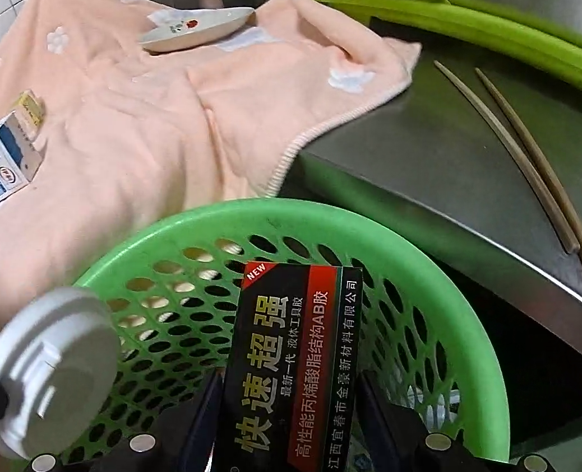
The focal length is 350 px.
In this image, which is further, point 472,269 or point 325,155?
point 325,155

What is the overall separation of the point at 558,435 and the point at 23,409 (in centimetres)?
32.1

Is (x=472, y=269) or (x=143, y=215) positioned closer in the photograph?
(x=472, y=269)

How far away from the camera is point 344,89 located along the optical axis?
0.765ft

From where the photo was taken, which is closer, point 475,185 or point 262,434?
point 262,434

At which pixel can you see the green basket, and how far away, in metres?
[456, 313], 0.143 metres

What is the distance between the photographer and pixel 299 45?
0.997ft

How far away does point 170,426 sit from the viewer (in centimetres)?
7.6

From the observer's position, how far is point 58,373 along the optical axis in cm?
9.4

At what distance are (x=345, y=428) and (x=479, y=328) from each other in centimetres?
8.5

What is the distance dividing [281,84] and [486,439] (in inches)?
10.07

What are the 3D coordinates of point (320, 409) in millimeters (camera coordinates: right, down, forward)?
(9, 51, 93)

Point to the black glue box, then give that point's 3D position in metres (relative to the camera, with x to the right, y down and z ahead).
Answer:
(287, 397), at (-0.001, 0.048, 0.096)

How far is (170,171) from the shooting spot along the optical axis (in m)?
0.21

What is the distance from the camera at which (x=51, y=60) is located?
1.308 ft

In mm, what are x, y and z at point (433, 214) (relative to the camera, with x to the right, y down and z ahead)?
(67, -12, 154)

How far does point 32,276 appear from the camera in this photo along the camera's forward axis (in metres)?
0.17

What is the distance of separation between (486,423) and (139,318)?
22.7 cm

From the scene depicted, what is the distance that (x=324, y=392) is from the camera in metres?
0.10
